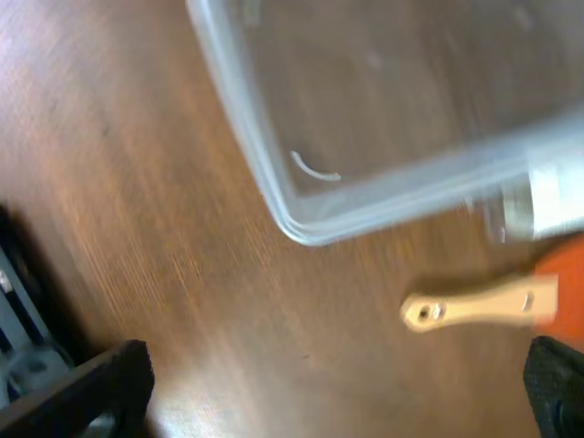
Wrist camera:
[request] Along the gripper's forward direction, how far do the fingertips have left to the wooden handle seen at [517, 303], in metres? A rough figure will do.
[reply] approx. 0.19 m
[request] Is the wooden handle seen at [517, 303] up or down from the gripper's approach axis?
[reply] down
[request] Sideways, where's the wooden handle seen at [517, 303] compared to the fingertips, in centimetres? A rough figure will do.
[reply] 14 cm to the right
